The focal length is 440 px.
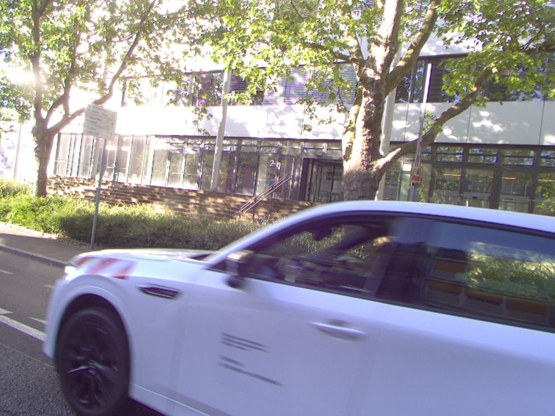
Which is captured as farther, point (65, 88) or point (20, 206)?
point (65, 88)

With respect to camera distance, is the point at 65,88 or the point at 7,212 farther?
the point at 65,88

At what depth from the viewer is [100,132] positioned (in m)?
10.6

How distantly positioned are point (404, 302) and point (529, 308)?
81 cm

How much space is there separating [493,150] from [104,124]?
775 inches

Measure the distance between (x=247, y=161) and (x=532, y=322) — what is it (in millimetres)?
35027

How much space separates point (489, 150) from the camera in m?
23.5

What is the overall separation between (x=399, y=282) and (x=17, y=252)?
8866 millimetres

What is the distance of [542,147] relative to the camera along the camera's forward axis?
18804 mm

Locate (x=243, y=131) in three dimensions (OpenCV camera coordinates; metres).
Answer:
(-1.94, -4.10, 24.25)

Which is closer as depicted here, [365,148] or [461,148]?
[365,148]

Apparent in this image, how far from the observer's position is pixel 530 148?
18969mm

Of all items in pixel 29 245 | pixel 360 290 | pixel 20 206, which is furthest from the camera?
pixel 20 206

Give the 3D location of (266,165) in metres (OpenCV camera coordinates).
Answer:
(-0.66, -2.32, 24.66)

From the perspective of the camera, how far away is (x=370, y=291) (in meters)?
3.69

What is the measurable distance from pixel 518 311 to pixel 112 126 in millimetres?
10059

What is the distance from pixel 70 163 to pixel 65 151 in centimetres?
99

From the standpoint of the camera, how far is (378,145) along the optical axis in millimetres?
9024

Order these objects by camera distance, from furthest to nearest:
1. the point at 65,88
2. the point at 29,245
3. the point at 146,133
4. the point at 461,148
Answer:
the point at 146,133 → the point at 461,148 → the point at 65,88 → the point at 29,245

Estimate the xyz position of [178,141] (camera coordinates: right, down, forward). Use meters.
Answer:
(-6.83, -4.41, 29.44)

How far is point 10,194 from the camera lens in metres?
14.5

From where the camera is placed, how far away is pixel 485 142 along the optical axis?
19422 mm

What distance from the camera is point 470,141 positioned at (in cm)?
1961
